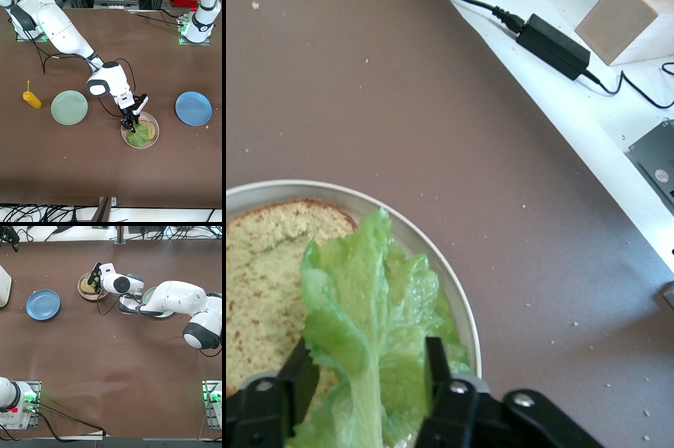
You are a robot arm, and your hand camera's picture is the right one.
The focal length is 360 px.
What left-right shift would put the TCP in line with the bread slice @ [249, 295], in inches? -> Looks like 2.6 in to the left.
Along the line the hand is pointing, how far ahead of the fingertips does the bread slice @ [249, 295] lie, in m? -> About 0.029 m, forward only.
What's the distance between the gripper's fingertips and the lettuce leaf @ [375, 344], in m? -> Estimated at 0.023 m.
